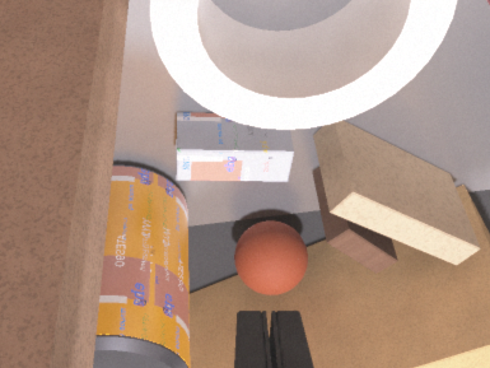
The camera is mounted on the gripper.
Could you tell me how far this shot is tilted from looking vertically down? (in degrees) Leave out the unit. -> 47
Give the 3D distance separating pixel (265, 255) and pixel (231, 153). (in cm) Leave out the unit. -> 8
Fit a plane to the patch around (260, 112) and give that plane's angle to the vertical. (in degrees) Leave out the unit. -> 90
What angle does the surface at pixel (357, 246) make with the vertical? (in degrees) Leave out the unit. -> 89
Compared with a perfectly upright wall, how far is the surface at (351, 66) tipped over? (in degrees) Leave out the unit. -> 0
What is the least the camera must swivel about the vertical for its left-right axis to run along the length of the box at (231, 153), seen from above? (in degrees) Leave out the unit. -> 5
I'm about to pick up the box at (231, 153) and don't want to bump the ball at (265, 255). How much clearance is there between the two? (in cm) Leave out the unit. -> 5
